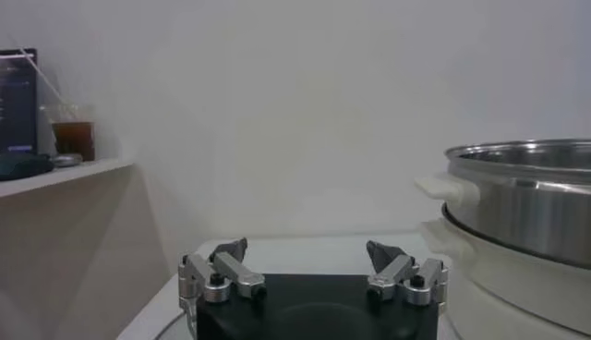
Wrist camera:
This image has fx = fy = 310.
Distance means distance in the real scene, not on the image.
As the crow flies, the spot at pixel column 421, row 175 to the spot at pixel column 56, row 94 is 86.5 centimeters.
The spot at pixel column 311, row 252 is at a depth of 64.6 centimeters.
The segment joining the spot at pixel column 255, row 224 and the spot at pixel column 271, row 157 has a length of 16.8 centimeters.
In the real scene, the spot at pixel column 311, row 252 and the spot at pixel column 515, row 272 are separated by 42.2 centimeters, point to point.
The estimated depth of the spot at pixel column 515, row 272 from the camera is 26.3 centimeters.
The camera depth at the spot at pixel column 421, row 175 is 69.1 centimeters.
